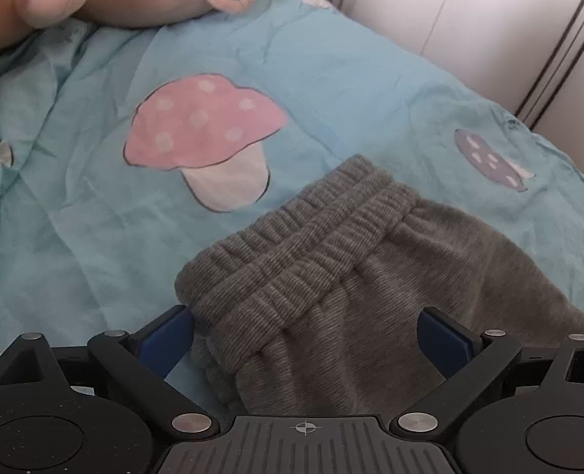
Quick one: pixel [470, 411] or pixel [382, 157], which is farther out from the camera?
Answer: Pixel [382, 157]
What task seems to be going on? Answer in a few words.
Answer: Picking up or folding clothing
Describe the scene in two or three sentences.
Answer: A grey knitted garment with a ribbed edge lies on a light blue sheet printed with mushrooms. A black gripper with dark blue pads on its fingertips reaches in from the bottom of the view. Something pinkish is partly visible at the top left, and a pale surface shows at the top right.
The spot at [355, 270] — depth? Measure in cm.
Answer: 18.3 cm
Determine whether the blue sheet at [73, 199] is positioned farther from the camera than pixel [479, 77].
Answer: No
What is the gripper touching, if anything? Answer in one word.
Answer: Garment
